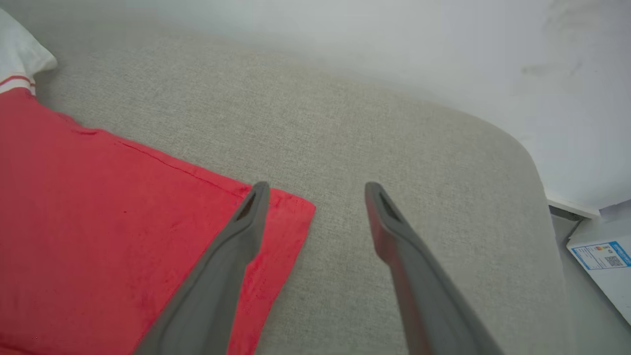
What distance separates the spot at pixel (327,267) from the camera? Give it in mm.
196 millimetres
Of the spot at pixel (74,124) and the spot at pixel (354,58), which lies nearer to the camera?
the spot at pixel (74,124)
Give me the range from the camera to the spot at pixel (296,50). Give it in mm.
468 millimetres
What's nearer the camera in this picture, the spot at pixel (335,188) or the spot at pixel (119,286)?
the spot at pixel (119,286)
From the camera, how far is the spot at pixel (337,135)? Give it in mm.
263 millimetres
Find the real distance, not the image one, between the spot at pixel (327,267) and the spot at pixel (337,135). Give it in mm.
137 millimetres
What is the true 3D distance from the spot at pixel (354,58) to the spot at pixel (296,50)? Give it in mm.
114 millimetres
